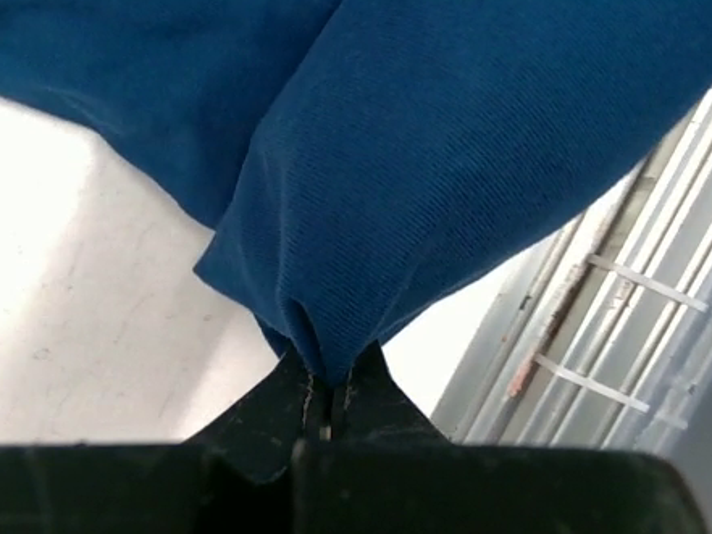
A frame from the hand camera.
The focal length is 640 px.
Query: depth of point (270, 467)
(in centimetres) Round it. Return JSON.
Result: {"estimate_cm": 7}
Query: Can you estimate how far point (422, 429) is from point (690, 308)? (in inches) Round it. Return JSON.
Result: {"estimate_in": 9}
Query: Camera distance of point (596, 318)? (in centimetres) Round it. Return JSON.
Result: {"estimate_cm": 26}
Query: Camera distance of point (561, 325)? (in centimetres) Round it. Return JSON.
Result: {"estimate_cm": 27}
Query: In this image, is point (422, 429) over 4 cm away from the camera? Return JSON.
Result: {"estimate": true}
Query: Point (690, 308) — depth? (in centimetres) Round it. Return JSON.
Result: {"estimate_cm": 28}
